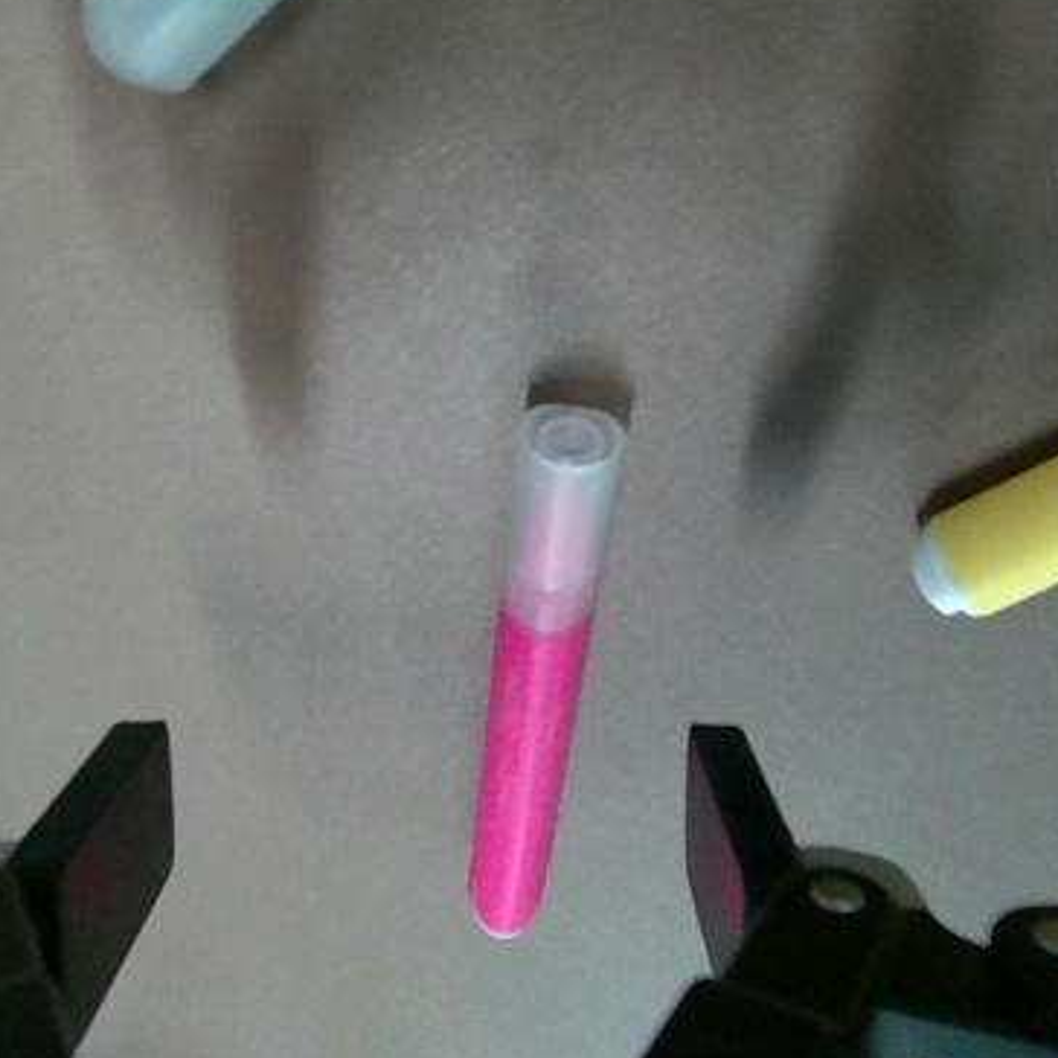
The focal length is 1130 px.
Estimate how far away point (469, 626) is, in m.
0.20
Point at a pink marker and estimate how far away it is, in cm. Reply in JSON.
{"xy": [568, 463], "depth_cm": 15.9}
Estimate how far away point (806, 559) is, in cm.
18.0
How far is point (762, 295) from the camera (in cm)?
15.2
